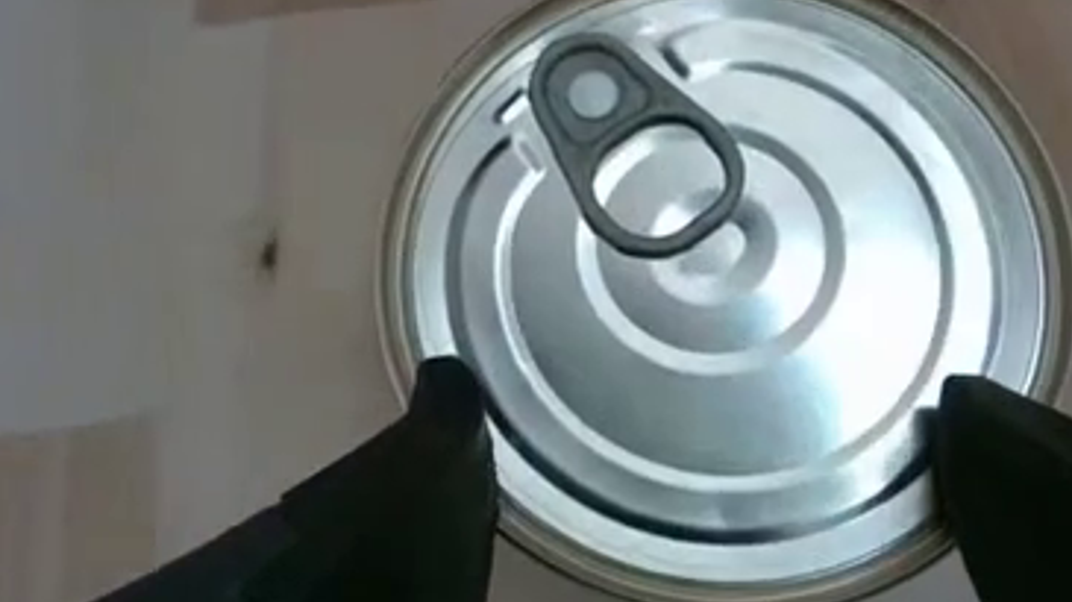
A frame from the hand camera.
* **the silver-lidded tin est. width:** 6.7 centimeters.
